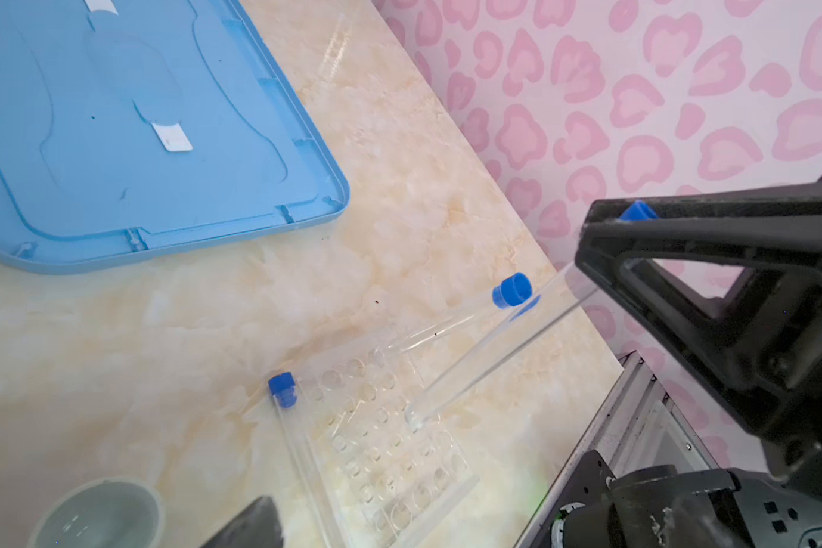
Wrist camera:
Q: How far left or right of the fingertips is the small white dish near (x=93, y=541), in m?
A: 0.178 meters left
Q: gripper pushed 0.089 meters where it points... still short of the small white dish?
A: no
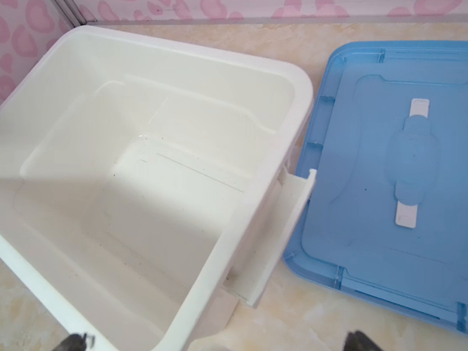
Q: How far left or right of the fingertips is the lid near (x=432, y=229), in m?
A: 0.230 meters right
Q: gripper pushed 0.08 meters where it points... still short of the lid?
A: yes
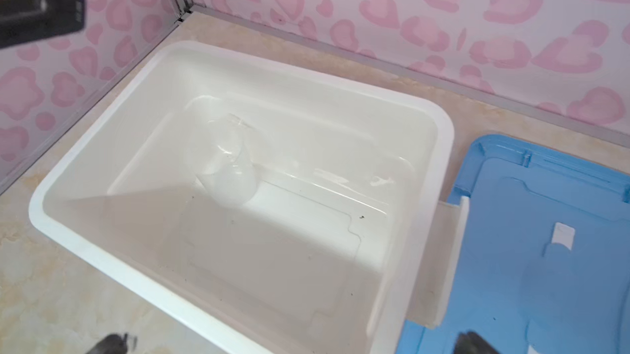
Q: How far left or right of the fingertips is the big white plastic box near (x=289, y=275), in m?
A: 0.004 meters right
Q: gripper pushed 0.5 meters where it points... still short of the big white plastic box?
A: no
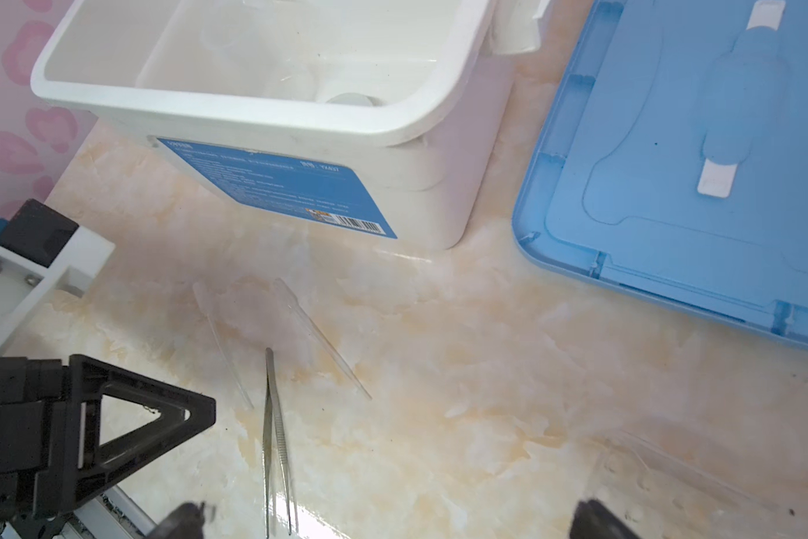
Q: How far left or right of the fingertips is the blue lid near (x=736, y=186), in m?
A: 0.244 meters right
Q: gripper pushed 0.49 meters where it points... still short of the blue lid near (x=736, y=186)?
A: no
